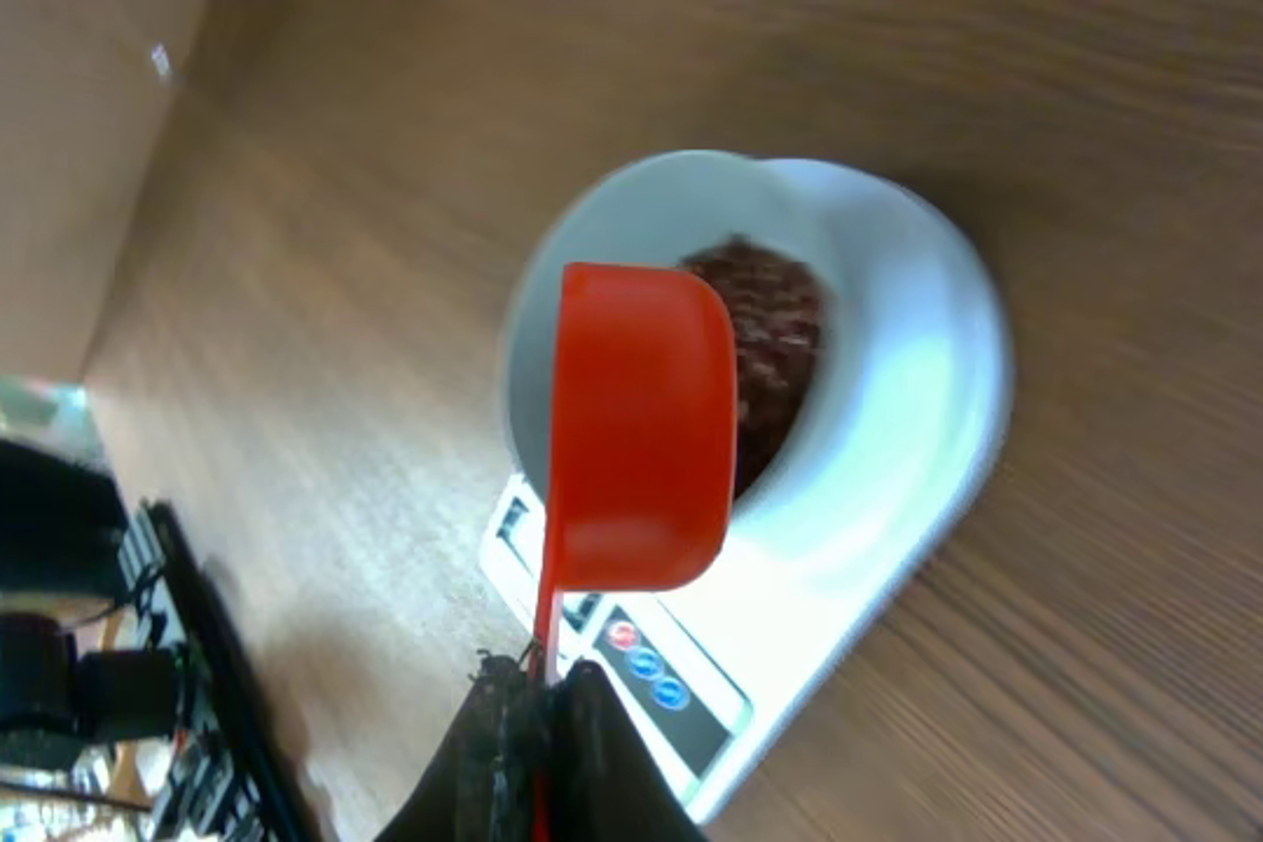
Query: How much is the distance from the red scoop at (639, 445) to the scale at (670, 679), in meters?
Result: Straight line: 0.200 meters.
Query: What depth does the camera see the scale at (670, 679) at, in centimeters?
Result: It's roughly 27.7 centimeters from the lens.
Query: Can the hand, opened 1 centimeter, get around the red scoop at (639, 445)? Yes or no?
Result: No
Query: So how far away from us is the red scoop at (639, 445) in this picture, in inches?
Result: About 4.0 inches from the camera.
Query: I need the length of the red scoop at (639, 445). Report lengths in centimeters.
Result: I'd guess 4.8 centimeters.
